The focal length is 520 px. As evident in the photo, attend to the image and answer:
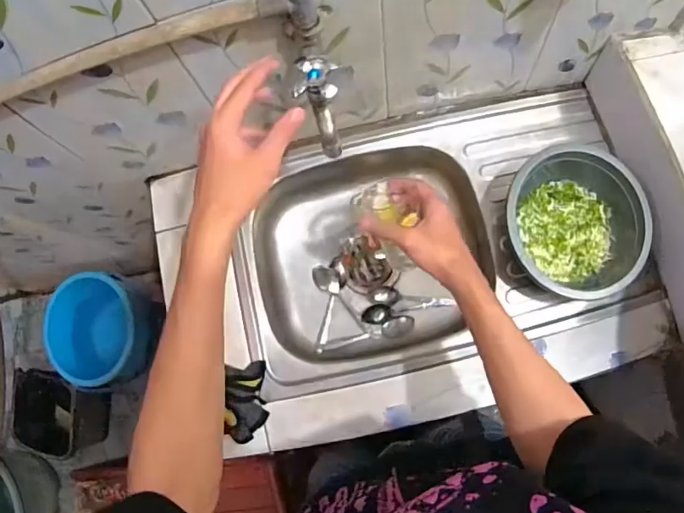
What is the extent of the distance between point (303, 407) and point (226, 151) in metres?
0.475

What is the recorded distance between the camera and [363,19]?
1.883ft

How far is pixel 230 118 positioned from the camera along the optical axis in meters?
0.435

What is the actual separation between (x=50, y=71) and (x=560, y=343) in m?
0.801

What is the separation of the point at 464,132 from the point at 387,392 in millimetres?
457

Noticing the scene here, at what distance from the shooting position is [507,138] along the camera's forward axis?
2.833 ft

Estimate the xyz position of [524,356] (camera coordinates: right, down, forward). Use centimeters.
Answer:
(17.2, 9.5, 46.4)

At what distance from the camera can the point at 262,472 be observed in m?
0.833

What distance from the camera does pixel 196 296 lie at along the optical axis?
41.2cm

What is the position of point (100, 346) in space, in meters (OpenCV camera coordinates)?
(-0.641, 0.241, 1.267)

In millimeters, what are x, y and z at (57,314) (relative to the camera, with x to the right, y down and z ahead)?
(-774, 162, 1261)

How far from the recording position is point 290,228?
3.064 feet

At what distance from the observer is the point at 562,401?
0.426m

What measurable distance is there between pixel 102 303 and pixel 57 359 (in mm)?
220

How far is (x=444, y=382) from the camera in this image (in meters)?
0.770

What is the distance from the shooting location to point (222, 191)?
1.401ft

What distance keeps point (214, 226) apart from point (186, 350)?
106 millimetres
